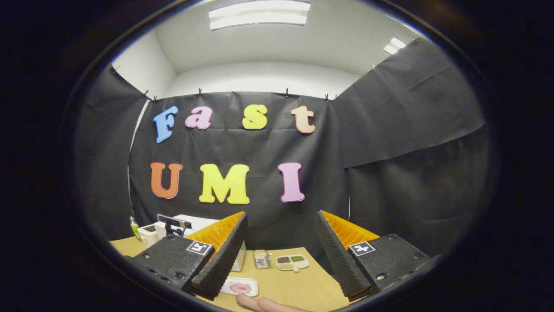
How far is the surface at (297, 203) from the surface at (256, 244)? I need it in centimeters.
47.2
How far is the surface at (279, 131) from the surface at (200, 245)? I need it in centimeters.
103.5
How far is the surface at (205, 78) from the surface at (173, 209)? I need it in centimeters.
177.7
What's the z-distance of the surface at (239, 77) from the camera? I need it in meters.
1.269
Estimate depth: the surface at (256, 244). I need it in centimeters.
81.6
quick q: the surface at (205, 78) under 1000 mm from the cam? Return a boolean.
False
